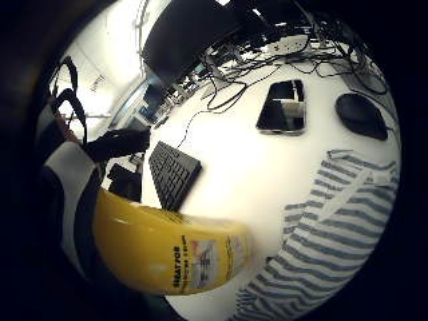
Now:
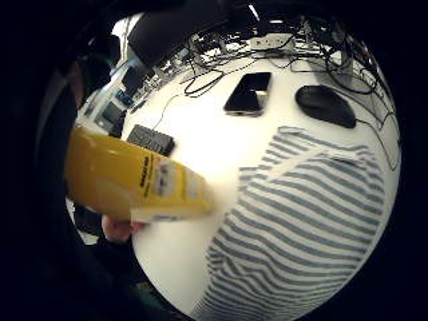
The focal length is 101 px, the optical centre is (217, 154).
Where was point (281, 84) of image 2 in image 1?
[315, 94]
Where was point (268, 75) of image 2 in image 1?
[298, 83]
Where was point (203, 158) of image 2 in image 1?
[239, 189]
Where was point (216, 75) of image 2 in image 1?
[238, 88]
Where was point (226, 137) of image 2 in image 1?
[265, 163]
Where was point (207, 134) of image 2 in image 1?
[241, 159]
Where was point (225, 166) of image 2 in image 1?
[267, 202]
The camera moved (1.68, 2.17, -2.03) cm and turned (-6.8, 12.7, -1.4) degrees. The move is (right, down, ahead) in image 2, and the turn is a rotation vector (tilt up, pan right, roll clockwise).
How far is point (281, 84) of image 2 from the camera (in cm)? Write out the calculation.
Same point in image 1: (315, 94)
Lens distortion: too large to triangulate
Depth by eye ≈ 14.2 cm
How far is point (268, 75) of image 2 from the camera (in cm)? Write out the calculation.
Same point in image 1: (298, 83)
Lens distortion: too large to triangulate
Depth by eye ≈ 15.9 cm
